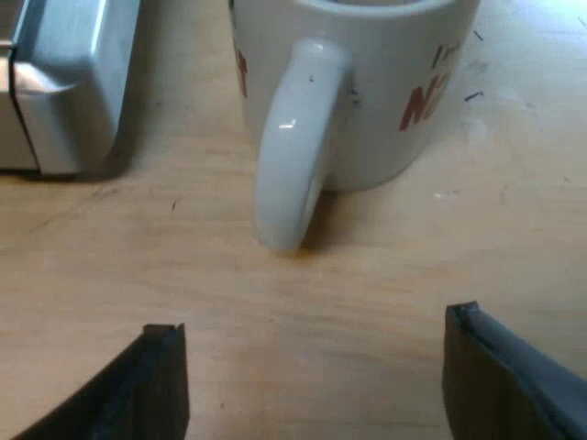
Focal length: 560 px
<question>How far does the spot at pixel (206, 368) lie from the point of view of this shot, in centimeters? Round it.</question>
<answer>About 20 cm</answer>
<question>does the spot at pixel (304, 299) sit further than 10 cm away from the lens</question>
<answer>Yes</answer>
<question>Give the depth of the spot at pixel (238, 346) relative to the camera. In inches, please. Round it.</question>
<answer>About 8 in</answer>
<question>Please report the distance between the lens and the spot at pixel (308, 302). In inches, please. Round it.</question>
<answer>About 8 in</answer>
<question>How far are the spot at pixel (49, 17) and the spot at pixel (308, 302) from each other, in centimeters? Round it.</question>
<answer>About 13 cm</answer>
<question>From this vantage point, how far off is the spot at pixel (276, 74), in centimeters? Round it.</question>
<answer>About 17 cm</answer>
